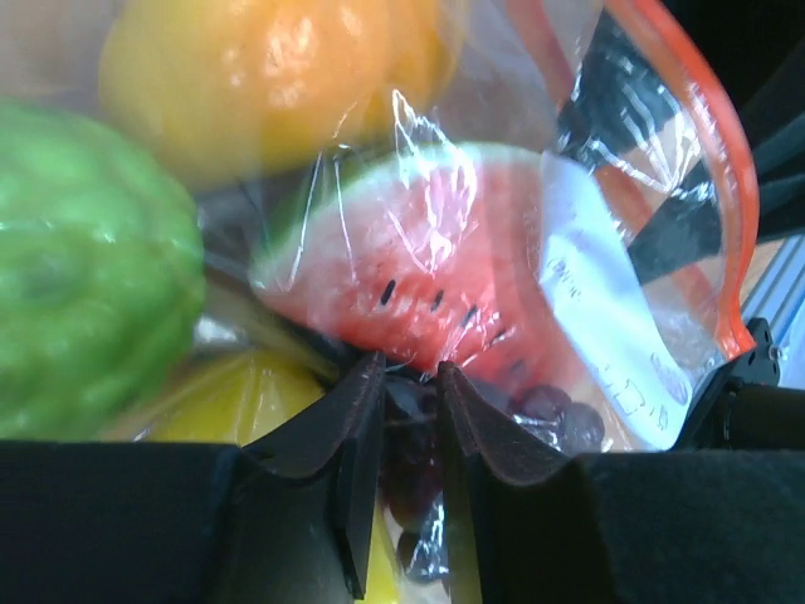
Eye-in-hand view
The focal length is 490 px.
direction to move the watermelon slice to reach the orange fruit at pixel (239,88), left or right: left
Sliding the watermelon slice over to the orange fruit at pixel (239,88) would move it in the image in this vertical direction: up.
